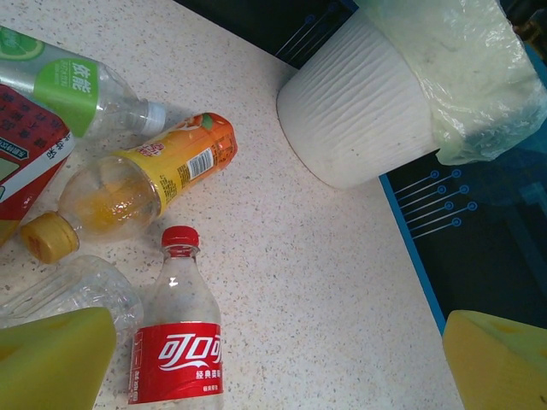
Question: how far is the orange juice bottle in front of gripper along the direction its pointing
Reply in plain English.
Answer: The approach depth from the fingertips to the orange juice bottle is about 14.5 centimetres.

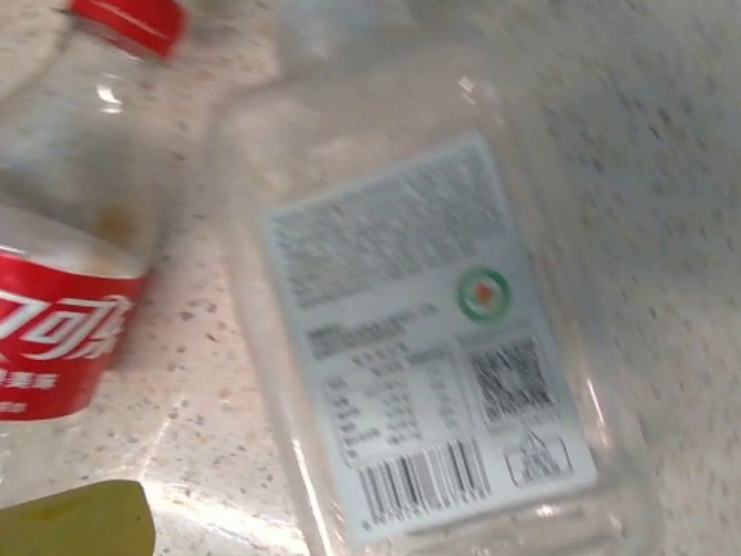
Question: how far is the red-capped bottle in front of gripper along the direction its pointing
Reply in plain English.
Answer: The approach depth from the fingertips to the red-capped bottle is about 8.9 centimetres.

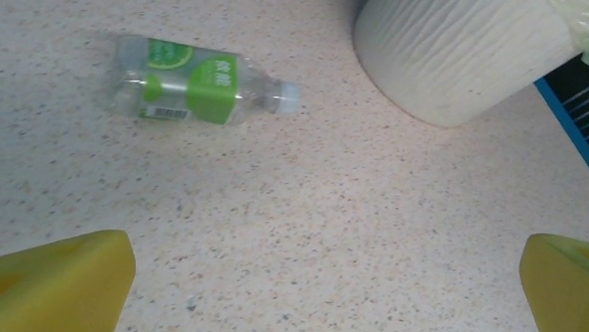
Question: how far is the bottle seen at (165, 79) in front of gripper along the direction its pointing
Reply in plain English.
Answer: The approach depth from the fingertips to the bottle is about 20.8 centimetres.

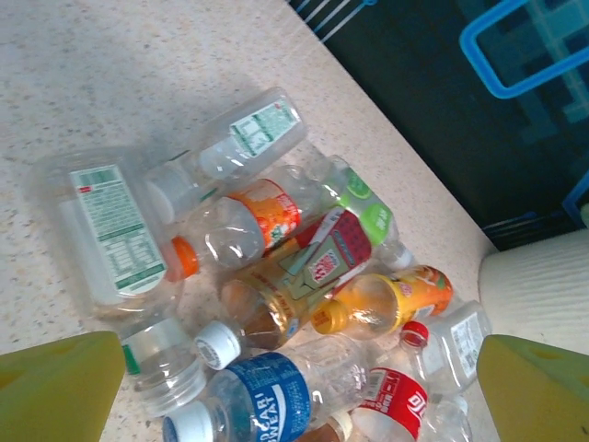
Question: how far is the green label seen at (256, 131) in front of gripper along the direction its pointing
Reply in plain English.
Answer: The approach depth from the fingertips to the green label seen at (256, 131) is about 23.0 centimetres.

